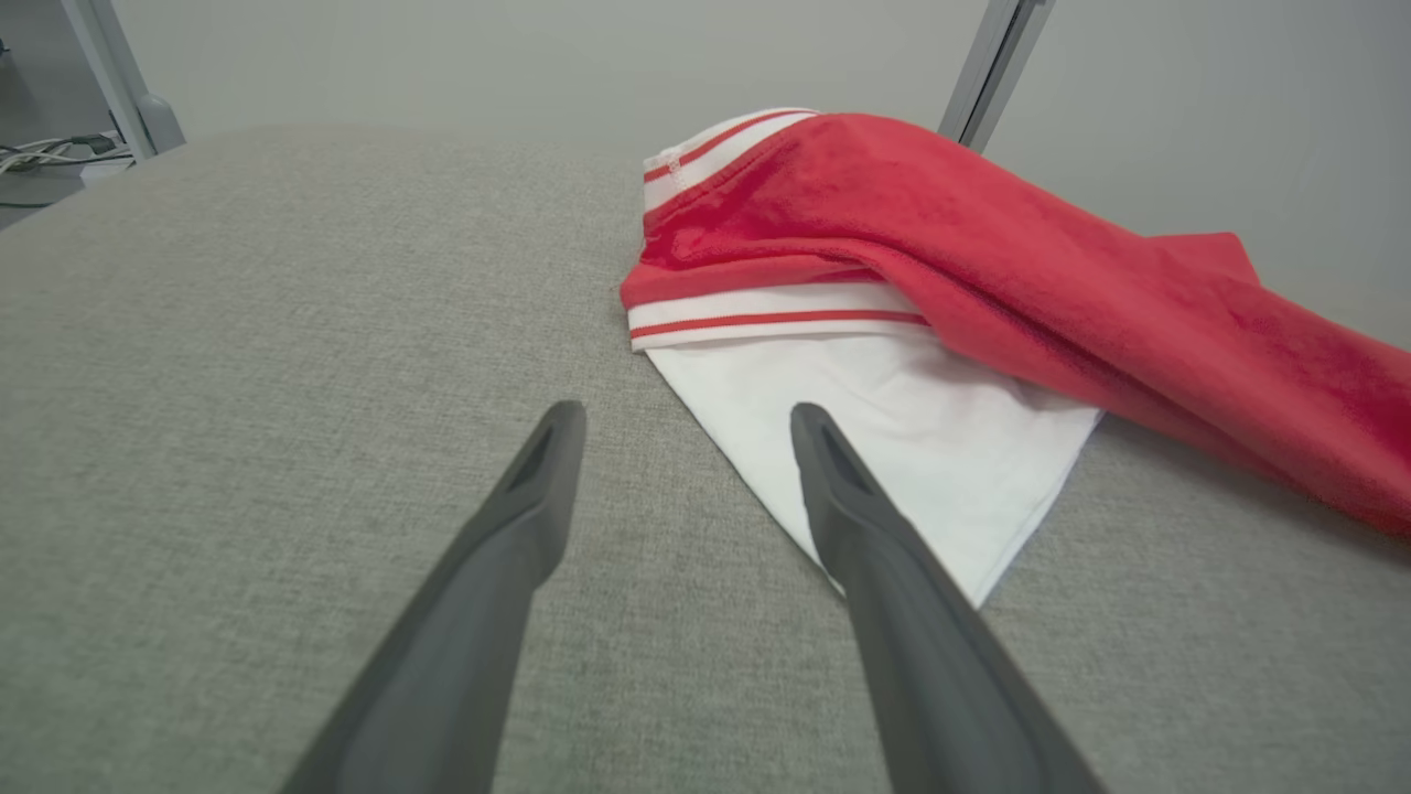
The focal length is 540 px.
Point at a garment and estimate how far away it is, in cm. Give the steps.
Location: (967, 437)
Edges: (650, 301), (1032, 531)
Apparent size = √((1032 - 650)² + (531 - 301)²) = 446 px
Real size ≈ 14.6 cm
Distance from the camera = focal length × real size / apparent size = 540 × 14.6 / 446 = 17.7 cm
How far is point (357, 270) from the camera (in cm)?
22.1
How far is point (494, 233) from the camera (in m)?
0.26
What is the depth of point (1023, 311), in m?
0.18
